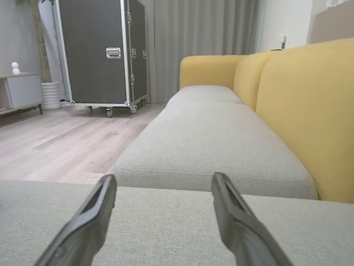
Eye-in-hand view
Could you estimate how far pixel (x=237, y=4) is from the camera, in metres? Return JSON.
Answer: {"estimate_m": 3.31}
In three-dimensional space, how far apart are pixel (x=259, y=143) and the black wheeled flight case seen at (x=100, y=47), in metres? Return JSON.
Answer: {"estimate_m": 2.22}
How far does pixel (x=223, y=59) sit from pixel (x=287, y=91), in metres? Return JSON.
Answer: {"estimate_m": 1.78}
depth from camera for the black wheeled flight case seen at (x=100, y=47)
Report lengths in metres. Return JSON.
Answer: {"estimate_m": 2.51}
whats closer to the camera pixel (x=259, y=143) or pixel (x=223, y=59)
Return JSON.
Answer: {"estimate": "pixel (x=259, y=143)"}
